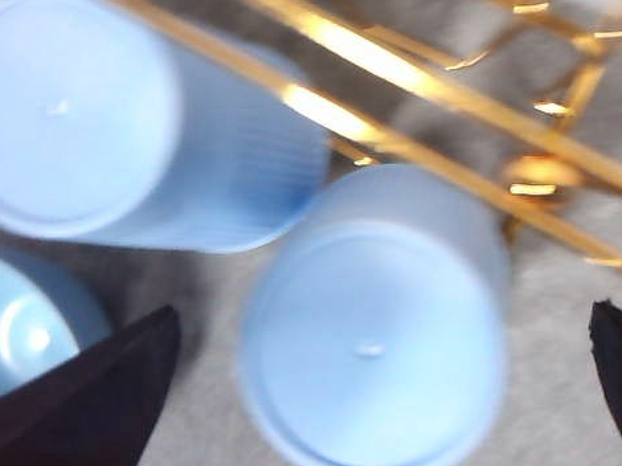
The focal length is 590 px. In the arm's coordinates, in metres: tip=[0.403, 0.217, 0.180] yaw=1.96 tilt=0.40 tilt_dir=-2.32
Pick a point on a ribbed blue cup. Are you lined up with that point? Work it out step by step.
Ribbed blue cup: pixel (23, 315)
Spot straight below the gripper: (389, 324)
Offset right in the picture ≈ -0.196 m
Offset up in the picture ≈ -0.037 m
Picture right, in the arm's axes = (cos(yaw), sin(yaw)) = (cos(1.96), sin(1.96)) = (-0.379, 0.925)
Picture up, in the arm's axes = (-sin(yaw), cos(yaw)) = (-0.925, -0.379)
Move = offset right × picture right + offset up × picture up = -0.196 × (-0.379, 0.925) + (-0.037) × (-0.925, -0.379) = (0.109, -0.167) m
Target = tip + move = (0.403, 0.217) + (0.109, -0.167) = (0.512, 0.050) m
Length of the move = √(0.109² + (-0.167)²) = 0.199 m
Lined up (within 0.02 m)? 0.199 ≥ 0.02, so no
